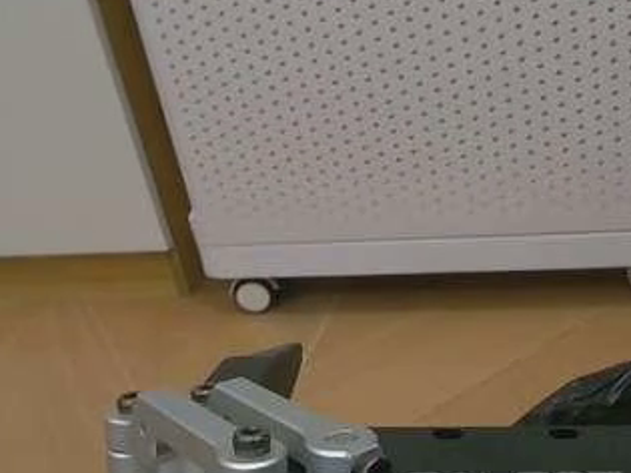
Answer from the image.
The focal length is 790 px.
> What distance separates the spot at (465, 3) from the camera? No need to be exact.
Approx. 71 cm
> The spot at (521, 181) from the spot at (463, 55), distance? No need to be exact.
Approx. 14 cm
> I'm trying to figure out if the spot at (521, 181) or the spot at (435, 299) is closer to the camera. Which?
The spot at (521, 181)
